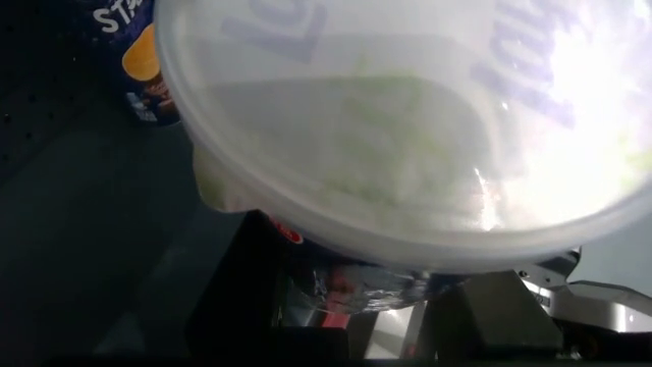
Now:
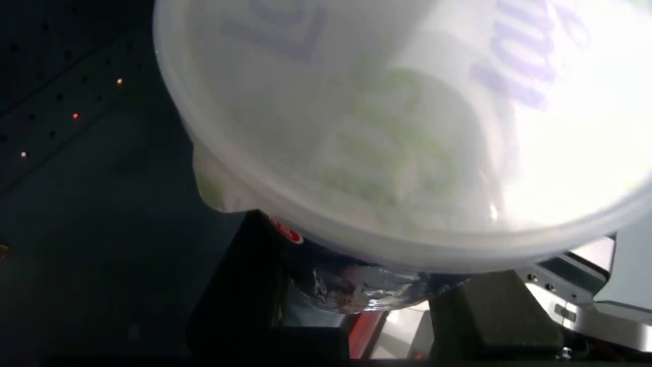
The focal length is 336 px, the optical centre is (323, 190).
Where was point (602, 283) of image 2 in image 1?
[573, 265]
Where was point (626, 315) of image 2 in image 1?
[597, 295]
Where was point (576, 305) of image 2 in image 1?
[549, 289]
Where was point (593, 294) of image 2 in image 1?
[565, 276]
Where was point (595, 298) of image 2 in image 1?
[568, 280]
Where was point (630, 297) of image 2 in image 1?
[600, 275]
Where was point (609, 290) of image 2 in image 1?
[581, 270]
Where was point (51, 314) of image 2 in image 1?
out of view
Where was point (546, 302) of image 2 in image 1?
hidden
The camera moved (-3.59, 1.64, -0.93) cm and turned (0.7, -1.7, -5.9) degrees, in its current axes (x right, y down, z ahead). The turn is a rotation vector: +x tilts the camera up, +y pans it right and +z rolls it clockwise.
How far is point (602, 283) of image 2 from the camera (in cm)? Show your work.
Same point in image 1: (573, 265)
Lens distortion: small
Without the rotation = (573, 265) rotated by (-0.7, 1.7, 5.9) degrees = (580, 298)
Shift in x = 580 - 602 = -22 px
Pixels from centre = 580 - 323 = 257 px
Depth = (focal length · move right - pixels from centre · move ahead) / shift = (336 · (-3.59) - 257 · (-0.93)) / (-22) = (-1206.24 - (-239.01)) / (-22) = -967.23 / (-22) = 44.0 cm
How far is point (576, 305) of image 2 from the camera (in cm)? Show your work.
Same point in image 1: (549, 289)
Lens distortion: small
Without the rotation = (549, 289) rotated by (-0.7, 1.7, 5.9) degrees = (553, 319)
Shift in x = 553 - 576 = -23 px
Pixels from centre = 553 - 323 = 230 px
Depth = (focal length · move right - pixels from centre · move ahead) / shift = (336 · (-3.59) - 230 · (-0.93)) / (-23) = (-1206.24 - (-213.9)) / (-23) = -992.34 / (-23) = 43.1 cm
